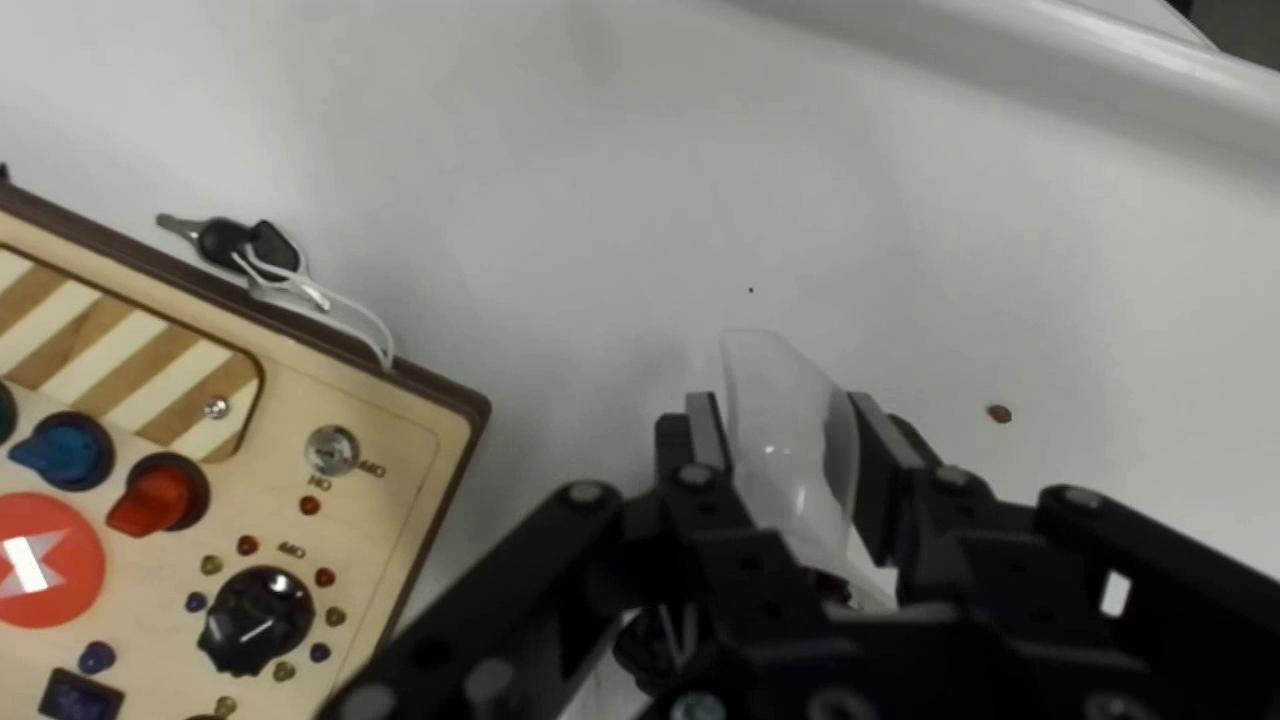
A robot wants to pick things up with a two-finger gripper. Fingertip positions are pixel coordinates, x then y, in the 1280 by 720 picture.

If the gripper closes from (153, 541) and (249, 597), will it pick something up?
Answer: No

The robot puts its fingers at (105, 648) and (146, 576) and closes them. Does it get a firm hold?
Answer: No

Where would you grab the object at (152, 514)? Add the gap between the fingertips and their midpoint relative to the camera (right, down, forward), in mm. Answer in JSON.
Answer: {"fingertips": [[132, 546], [180, 459]], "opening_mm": 30, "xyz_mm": [-133, 40, 203]}

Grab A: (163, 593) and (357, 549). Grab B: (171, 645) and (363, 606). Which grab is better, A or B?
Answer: B

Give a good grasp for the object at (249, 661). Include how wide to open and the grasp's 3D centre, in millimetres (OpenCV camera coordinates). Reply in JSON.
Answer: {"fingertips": [[187, 636], [343, 608]], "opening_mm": 45, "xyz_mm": [-107, 76, 211]}

